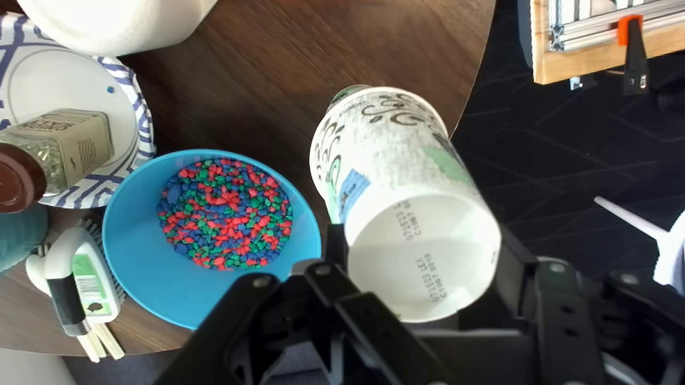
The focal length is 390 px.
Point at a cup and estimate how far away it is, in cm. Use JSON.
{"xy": [391, 177], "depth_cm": 15.0}
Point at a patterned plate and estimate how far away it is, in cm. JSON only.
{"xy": [55, 78], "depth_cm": 31.5}
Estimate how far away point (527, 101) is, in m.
1.427
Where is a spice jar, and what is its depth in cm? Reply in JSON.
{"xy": [55, 147], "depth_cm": 26.9}
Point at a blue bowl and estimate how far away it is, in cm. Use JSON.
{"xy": [174, 287], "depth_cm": 36.1}
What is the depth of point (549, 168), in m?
1.551
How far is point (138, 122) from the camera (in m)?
0.302
